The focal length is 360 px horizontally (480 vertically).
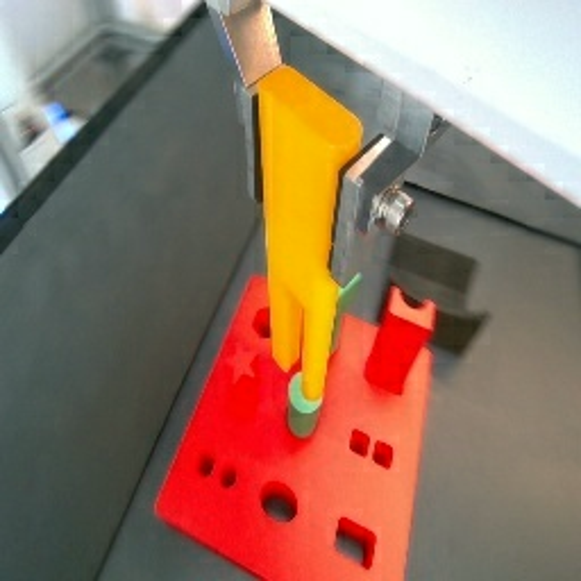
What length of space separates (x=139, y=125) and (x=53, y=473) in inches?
11.81

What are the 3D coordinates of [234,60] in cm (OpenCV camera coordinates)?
(-1.6, -5.9, 11.9)

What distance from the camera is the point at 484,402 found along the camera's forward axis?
43.9 cm

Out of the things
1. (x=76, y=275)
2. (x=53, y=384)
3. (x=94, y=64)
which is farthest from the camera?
(x=94, y=64)

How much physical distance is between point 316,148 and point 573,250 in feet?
2.067

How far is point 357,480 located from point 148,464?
22.9 centimetres

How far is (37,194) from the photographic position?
1.194 ft

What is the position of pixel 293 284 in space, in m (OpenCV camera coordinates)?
(0.005, -0.003, 0.174)

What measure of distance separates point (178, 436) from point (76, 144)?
0.917 feet

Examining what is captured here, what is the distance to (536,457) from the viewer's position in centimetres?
41.0

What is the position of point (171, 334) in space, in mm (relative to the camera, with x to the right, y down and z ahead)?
(-136, 38, 431)

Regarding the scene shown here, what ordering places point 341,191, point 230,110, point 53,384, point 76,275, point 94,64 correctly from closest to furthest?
1. point 341,191
2. point 53,384
3. point 76,275
4. point 230,110
5. point 94,64

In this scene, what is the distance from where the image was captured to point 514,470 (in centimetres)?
40.2

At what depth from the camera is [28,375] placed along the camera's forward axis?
32.2 cm

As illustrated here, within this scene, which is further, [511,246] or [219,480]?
[511,246]

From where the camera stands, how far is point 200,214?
0.483 metres

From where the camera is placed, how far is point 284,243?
15.9cm

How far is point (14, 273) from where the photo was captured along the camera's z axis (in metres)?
0.323

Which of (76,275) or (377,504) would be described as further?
(76,275)

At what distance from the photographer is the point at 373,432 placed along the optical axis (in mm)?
368

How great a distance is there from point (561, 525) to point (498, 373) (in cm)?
13.6

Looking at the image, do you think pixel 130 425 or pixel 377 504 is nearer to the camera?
pixel 377 504

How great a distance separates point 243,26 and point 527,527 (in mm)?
455
